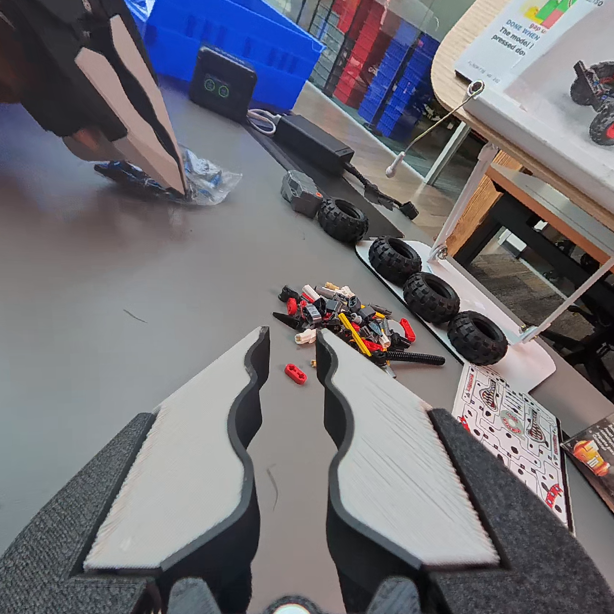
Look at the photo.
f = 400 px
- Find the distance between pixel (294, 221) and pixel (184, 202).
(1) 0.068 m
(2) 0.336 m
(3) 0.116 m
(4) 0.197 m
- 3
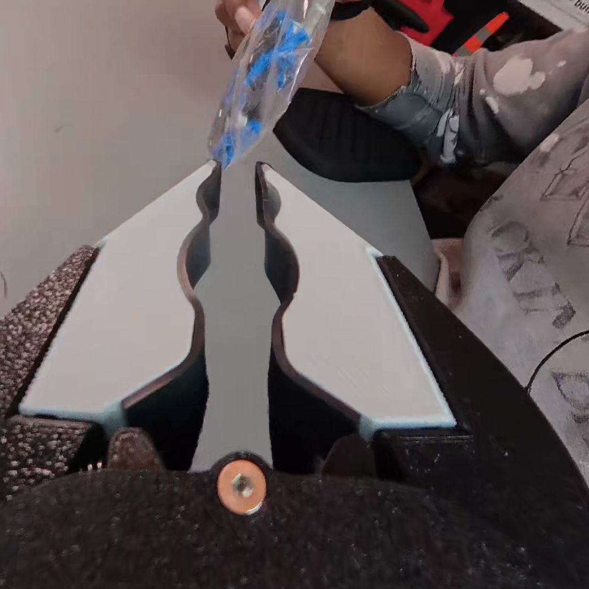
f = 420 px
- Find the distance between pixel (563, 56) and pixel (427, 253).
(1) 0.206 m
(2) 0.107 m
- 1
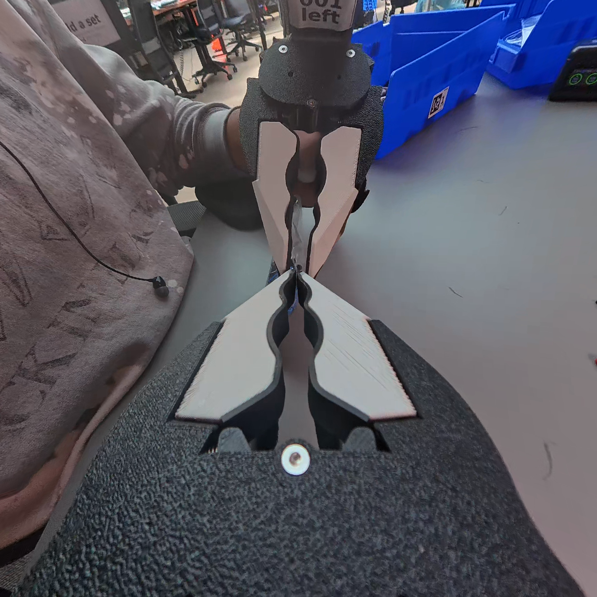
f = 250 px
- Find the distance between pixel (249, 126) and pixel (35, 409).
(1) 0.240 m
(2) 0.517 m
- 1
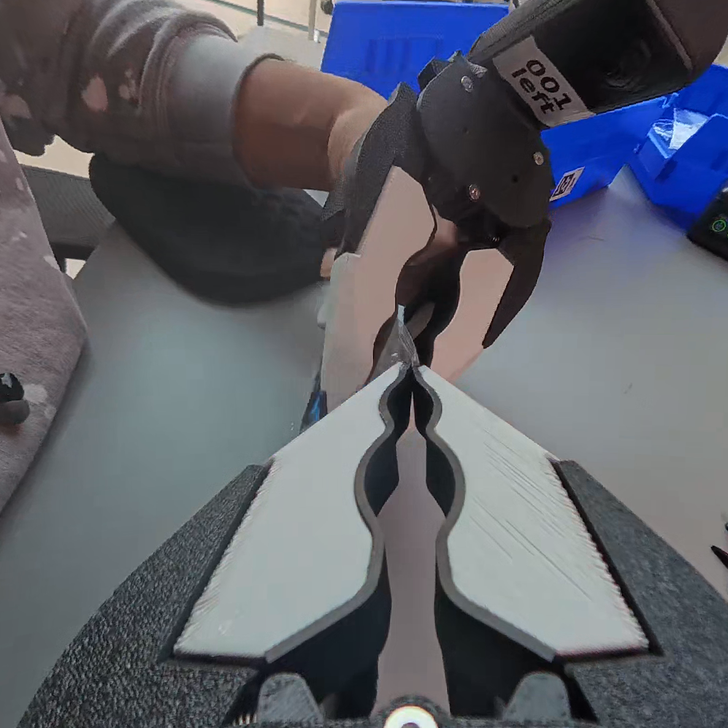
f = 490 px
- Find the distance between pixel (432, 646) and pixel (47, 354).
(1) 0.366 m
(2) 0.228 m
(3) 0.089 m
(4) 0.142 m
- 2
